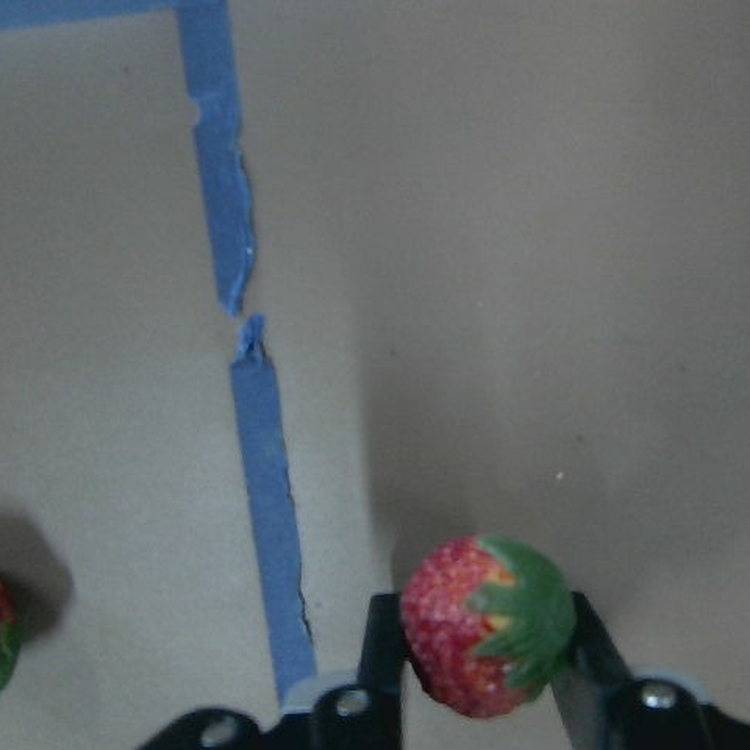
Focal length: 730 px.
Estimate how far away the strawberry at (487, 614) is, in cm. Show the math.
Physical span ≈ 3.3 cm
Opposite edges: (468, 538), (511, 709)
Span in the image = sqrt((511 - 468)^2 + (709 - 538)^2) = 176 px
Distance = focal length * physical span / span in the image = 730 * 3.3 / 176 = 13.7 cm
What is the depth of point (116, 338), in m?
0.149
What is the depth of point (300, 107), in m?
0.138
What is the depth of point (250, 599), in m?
0.159
